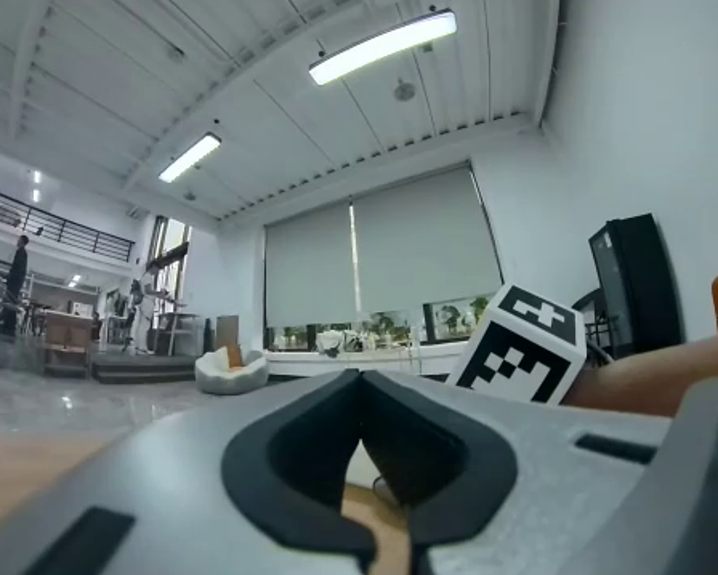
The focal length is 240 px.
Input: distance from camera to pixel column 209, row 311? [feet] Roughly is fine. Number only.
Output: 14
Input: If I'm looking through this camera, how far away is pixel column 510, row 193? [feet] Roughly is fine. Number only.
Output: 8
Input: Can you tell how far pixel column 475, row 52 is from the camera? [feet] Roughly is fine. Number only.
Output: 5
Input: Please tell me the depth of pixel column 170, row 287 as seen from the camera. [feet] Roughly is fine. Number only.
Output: 16
